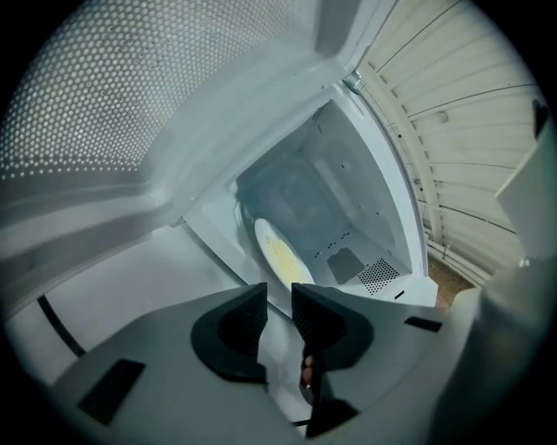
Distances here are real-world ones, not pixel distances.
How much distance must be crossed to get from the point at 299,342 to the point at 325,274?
0.169 meters

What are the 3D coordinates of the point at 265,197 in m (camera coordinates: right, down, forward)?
(-0.039, -0.067, 0.373)

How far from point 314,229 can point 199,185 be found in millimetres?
347

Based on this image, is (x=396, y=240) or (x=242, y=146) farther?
(x=396, y=240)

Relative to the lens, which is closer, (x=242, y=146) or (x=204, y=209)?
(x=242, y=146)

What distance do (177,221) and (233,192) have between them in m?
0.101

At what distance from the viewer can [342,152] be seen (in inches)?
6.40

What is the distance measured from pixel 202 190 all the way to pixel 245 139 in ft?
0.206

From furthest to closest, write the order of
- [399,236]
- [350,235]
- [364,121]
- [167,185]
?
[350,235], [399,236], [364,121], [167,185]

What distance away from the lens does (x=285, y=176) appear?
0.357 meters

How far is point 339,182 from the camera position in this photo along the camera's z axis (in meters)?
0.281

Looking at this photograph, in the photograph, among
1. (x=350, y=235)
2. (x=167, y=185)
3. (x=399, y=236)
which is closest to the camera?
(x=167, y=185)

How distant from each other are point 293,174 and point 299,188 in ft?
0.141

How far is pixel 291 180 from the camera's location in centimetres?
36.0

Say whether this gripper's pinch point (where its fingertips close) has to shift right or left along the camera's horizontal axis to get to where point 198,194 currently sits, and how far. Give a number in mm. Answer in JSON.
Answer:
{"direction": "left", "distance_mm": 85}

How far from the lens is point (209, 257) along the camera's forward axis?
155mm

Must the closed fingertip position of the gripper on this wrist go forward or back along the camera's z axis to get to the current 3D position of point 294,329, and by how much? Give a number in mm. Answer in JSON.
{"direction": "forward", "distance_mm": 77}

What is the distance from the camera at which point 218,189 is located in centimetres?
13.5

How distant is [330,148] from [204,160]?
7.17 inches

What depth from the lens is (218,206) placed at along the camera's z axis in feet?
0.513

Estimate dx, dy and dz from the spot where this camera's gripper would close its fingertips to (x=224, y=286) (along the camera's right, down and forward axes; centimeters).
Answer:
(-7.5, 2.8, 3.8)

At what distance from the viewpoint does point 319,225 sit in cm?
39.3

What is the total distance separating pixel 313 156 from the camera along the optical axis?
0.278 m

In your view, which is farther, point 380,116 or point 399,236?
point 399,236

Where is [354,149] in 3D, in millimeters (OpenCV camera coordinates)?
(89, -83, 130)

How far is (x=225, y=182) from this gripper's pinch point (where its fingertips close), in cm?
11.8

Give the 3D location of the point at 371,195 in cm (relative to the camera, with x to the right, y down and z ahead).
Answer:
(14.5, -3.9, 18.0)
